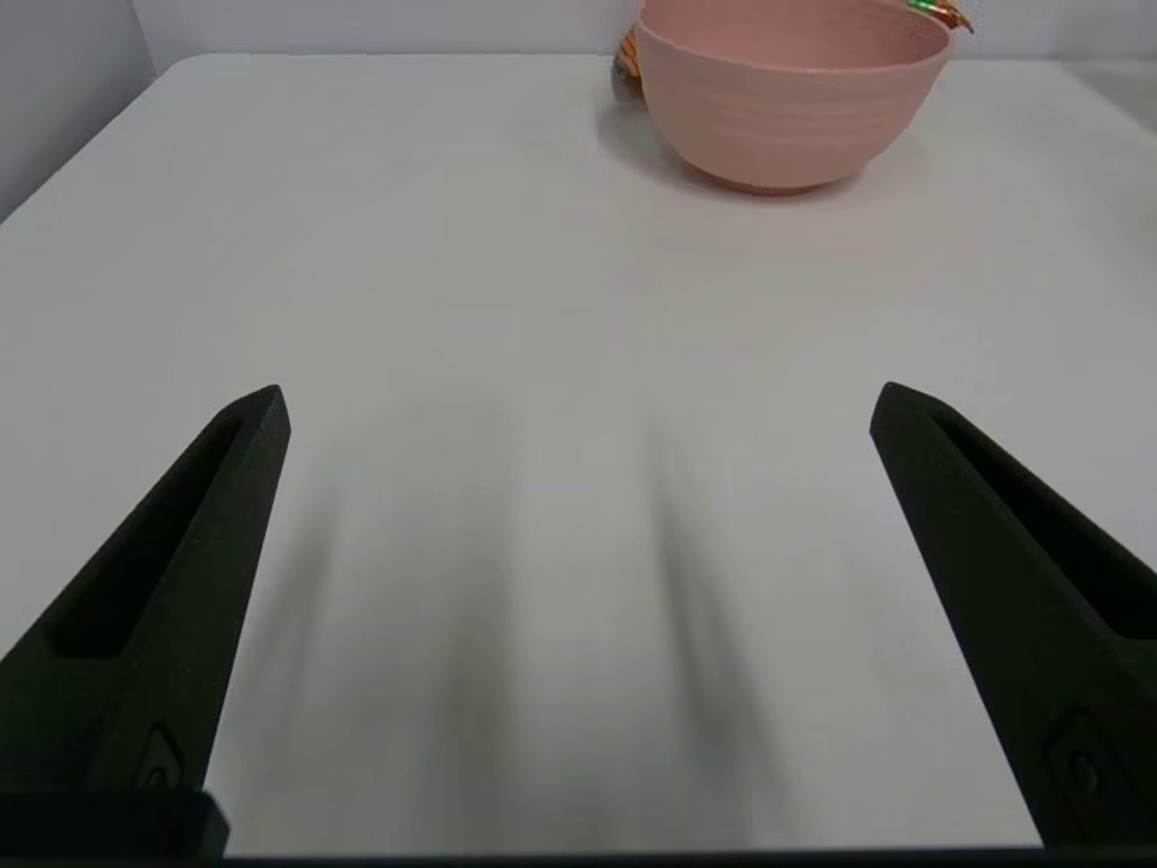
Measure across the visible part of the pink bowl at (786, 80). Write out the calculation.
Physical span ≈ 12.4 cm
Edges: (646, 96), (926, 96)
Span in pixels = 926 − 646 = 280 px
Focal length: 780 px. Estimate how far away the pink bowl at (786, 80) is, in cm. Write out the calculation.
Distance from the camera = focal length × physical span / span in pixels = 780 × 12.4 / 280 = 34.5 cm
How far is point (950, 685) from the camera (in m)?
0.193
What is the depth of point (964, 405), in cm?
27.4
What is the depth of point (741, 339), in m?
0.304
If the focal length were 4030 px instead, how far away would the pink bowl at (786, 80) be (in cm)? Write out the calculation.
Distance from the camera = focal length × physical span / span in pixels = 4030 × 12.4 / 280 = 178.5 cm
